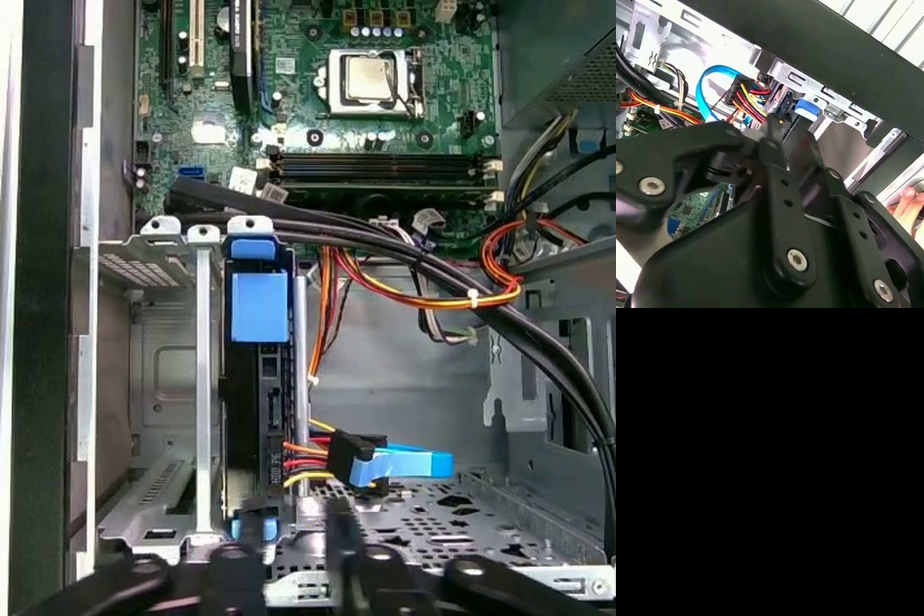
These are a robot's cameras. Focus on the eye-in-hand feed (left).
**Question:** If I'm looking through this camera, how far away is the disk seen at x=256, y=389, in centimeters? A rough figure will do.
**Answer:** 20 centimeters

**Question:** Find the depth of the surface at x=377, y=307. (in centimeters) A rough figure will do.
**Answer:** 36 centimeters

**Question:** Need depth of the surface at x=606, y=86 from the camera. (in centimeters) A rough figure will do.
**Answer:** 32 centimeters

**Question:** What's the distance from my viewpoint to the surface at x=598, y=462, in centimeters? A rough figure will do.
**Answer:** 26 centimeters

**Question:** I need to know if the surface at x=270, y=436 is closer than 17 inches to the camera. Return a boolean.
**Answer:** True

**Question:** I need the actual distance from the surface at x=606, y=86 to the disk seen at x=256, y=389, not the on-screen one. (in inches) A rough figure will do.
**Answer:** 11 inches

